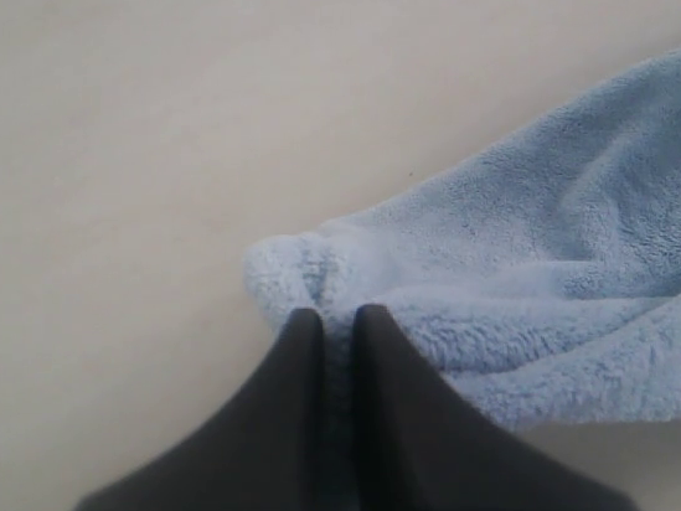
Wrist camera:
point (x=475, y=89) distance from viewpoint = 15 in
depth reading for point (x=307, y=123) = 16 in
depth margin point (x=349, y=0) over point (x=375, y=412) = 14 in
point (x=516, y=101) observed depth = 15 in
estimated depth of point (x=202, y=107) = 17 in
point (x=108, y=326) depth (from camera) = 15 in
